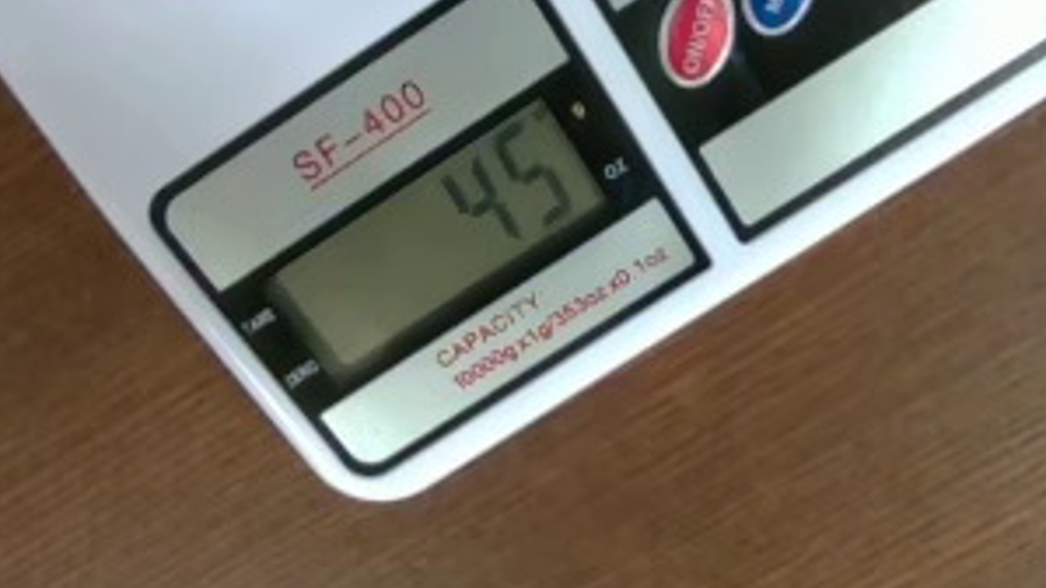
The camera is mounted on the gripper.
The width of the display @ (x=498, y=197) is 1.8 centimetres.
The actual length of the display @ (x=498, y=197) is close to 5.1 centimetres.
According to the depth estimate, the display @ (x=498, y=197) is 17.6 centimetres from the camera.
